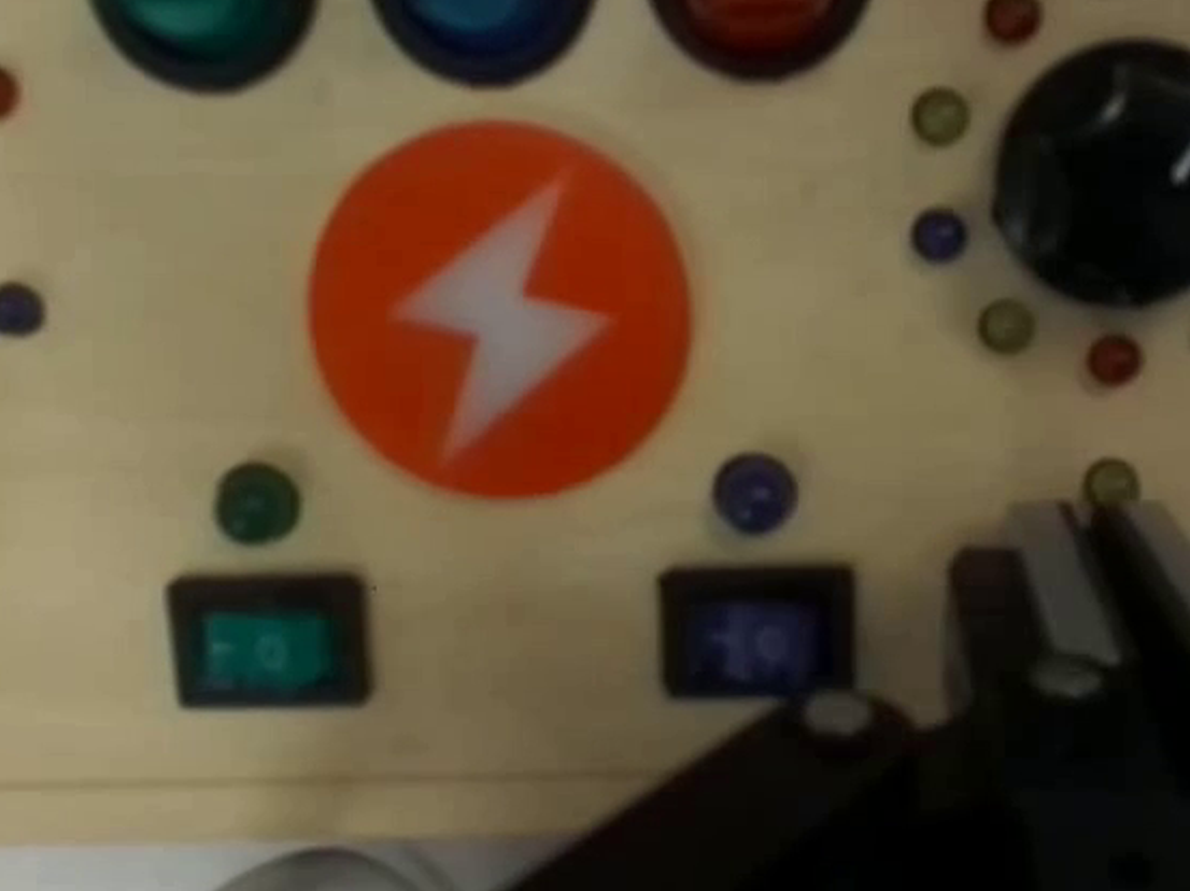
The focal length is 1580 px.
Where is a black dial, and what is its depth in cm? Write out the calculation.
Position in the image: (1137, 179)
Edges: (1071, 59), (1183, 292)
Apparent size = √((1183 - 1071)² + (292 - 59)²) = 259 px
Real size ≈ 2.5 cm
Depth = focal length · real size / apparent size = 1580 · 2.5 / 259 = 15.3 cm
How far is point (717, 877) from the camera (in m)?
0.101
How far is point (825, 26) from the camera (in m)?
0.156
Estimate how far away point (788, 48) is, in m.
0.156
